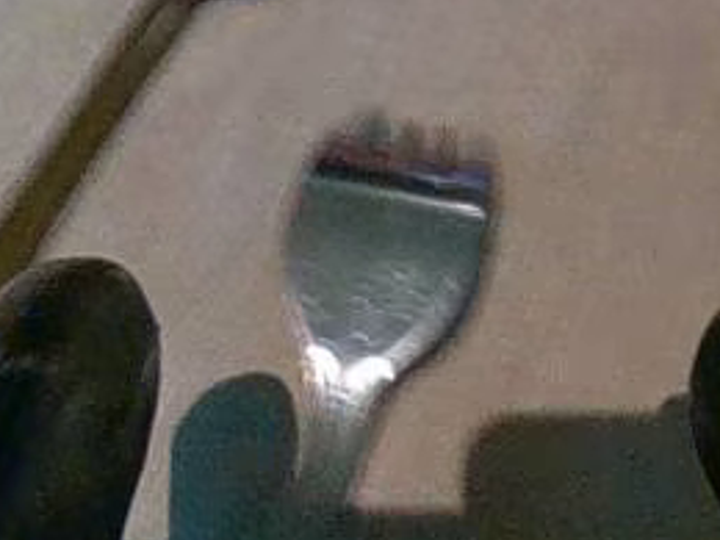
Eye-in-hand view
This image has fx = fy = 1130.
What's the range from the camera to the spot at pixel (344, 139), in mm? 181mm.
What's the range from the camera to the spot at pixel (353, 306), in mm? 157mm.
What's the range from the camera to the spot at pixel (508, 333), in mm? 156mm.
